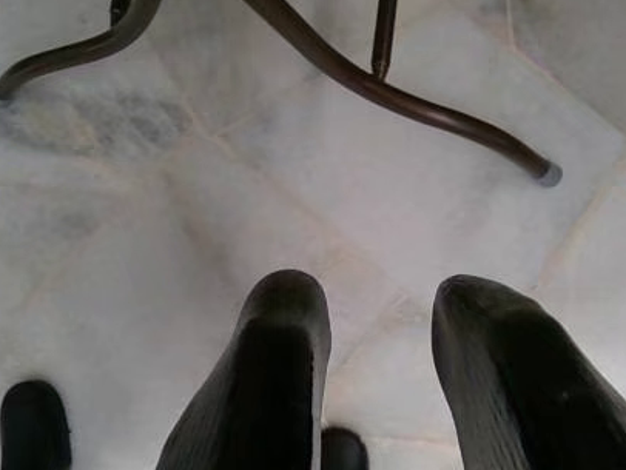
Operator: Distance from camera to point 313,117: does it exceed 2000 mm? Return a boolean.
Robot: False
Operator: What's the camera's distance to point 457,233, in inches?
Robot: 27 in.
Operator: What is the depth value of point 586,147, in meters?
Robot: 0.70 m.
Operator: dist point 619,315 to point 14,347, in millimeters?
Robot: 665 mm.
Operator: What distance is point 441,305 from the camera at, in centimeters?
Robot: 10 cm.
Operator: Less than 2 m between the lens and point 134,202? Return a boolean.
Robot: True
